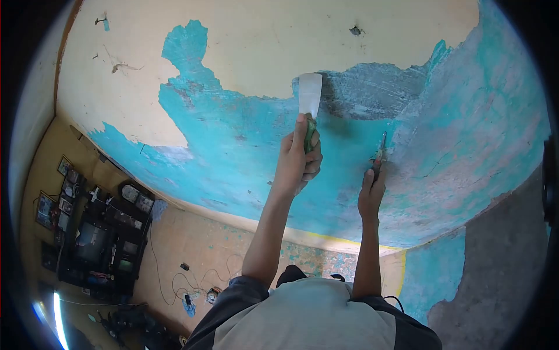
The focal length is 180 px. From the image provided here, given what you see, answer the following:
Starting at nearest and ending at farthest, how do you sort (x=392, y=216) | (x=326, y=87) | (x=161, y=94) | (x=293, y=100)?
(x=326, y=87)
(x=293, y=100)
(x=161, y=94)
(x=392, y=216)

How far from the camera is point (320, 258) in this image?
6.268ft

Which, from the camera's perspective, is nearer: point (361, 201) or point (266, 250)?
point (266, 250)

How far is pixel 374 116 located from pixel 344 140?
0.10 meters

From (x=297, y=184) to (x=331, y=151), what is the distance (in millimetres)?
173

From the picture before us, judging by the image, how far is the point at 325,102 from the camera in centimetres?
29.9

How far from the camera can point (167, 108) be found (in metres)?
0.41

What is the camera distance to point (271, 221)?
1.068 feet

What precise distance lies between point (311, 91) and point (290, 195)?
0.18 metres

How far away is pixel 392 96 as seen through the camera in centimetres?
23.5

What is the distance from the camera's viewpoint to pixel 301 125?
0.907 feet

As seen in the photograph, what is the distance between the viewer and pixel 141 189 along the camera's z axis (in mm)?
2293

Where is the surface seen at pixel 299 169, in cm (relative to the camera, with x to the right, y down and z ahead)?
(2.7, -1.8, 29.0)

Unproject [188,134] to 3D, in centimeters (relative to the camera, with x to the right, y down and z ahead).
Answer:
(-31.1, -15.3, 51.9)

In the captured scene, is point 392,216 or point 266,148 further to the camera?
point 392,216

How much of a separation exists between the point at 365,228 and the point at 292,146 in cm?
30.4

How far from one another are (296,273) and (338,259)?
47.29 inches

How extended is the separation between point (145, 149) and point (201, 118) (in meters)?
0.60

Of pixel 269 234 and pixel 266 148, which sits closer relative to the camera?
pixel 269 234

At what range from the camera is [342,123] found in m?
0.33

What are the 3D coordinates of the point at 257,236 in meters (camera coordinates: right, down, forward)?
(-0.050, 0.110, 0.343)

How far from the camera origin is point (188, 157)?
687mm

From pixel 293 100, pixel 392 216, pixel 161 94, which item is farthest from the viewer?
pixel 392 216
